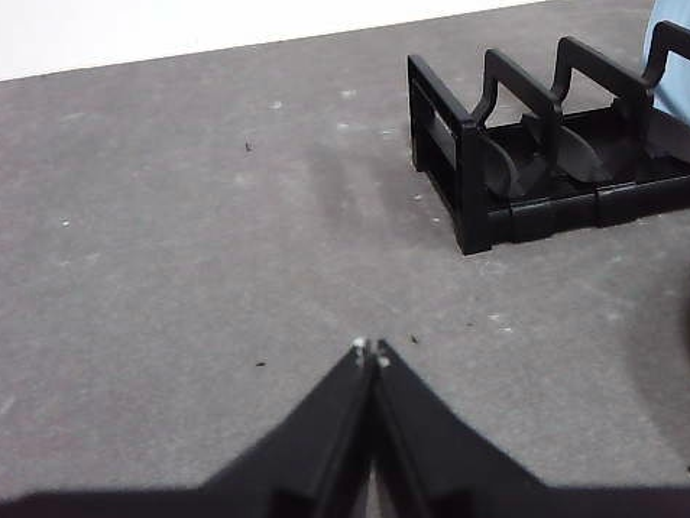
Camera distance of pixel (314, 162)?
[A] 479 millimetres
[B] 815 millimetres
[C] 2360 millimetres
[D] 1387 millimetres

A

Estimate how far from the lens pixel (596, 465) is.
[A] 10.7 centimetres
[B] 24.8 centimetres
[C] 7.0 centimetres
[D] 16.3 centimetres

B

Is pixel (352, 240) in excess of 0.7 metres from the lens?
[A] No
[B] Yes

A

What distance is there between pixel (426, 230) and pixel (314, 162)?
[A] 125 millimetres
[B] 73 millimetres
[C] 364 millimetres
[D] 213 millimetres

A

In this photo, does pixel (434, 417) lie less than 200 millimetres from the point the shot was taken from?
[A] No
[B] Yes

B

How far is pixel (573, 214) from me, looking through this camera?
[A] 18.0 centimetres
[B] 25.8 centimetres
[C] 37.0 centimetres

C

